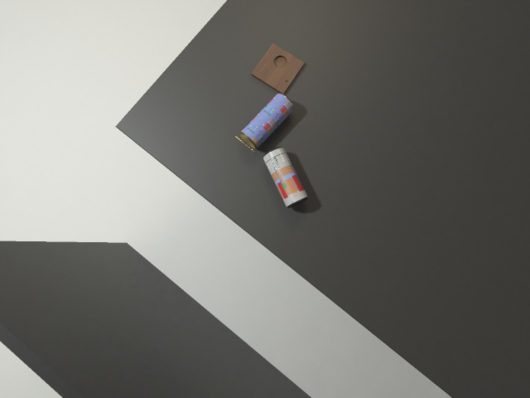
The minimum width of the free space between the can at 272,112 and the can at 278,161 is 2.4 cm.
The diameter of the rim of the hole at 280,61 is 3.3 cm.
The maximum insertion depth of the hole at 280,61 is 0.7 cm.
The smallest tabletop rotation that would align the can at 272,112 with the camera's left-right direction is 47 deg.
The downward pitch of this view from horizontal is 83 deg.
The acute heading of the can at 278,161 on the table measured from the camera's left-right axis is 65 deg.
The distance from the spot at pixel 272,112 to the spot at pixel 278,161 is 11.4 cm.
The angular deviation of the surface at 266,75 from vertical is 90 deg.
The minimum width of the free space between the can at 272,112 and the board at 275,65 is 1.6 cm.
